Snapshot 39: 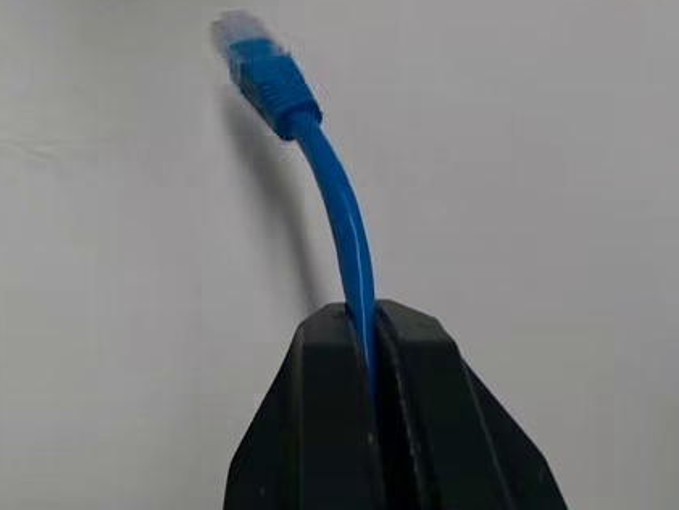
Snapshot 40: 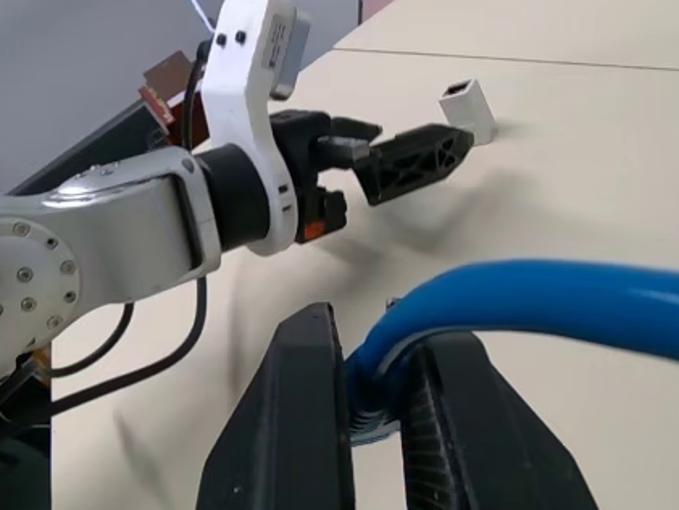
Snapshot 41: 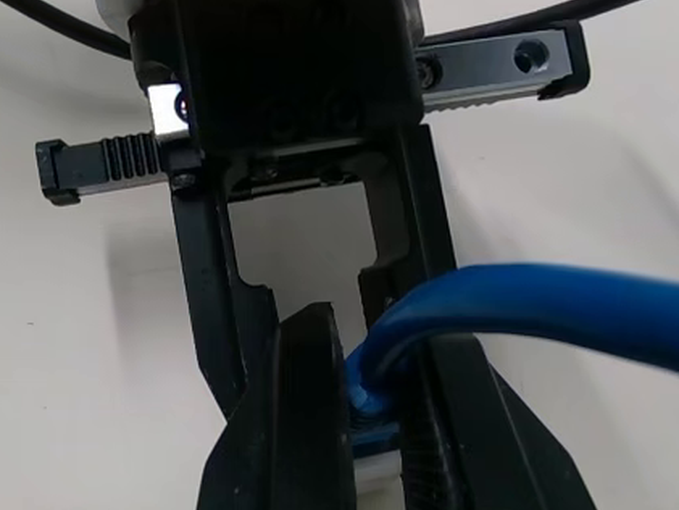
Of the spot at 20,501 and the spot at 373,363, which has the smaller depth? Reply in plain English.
It's the spot at 373,363.

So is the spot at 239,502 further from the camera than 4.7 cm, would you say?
Yes

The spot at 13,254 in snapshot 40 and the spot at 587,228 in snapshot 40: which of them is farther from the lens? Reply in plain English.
Looks like the spot at 587,228 in snapshot 40.

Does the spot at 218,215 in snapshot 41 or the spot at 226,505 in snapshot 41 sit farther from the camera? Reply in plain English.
My answer is the spot at 218,215 in snapshot 41.

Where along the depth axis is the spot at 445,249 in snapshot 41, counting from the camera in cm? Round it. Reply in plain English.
Maybe 12 cm.

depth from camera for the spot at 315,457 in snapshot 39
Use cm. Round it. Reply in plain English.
Close to 6 cm.

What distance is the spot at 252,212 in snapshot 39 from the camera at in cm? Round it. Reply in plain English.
Somewhere near 15 cm.

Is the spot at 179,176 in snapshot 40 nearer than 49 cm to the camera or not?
Yes

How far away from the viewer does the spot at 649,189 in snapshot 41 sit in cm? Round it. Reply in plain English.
It's 20 cm away.

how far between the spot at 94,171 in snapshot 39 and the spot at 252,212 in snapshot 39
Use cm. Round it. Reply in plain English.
Straight line: 4 cm.

